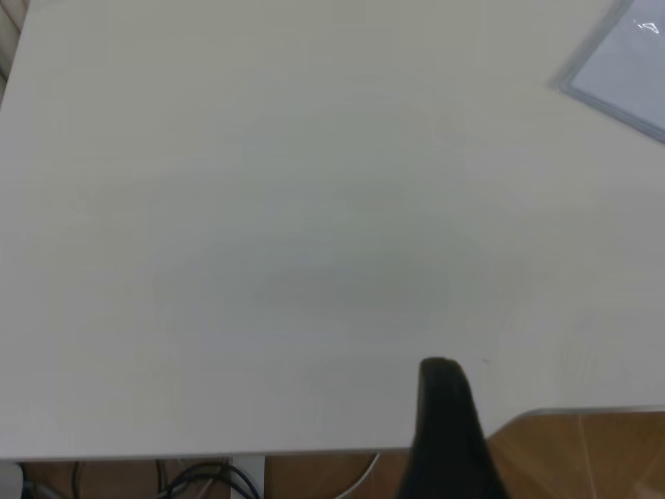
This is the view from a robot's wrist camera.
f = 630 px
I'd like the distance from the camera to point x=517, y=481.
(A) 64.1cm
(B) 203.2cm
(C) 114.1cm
(C)

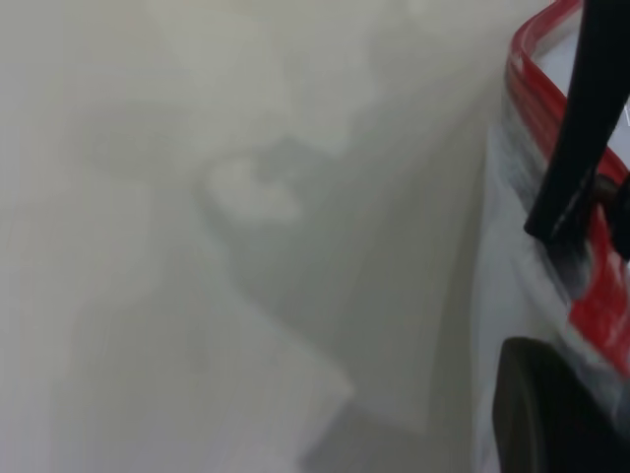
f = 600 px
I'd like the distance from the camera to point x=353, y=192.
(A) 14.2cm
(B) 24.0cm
(B)

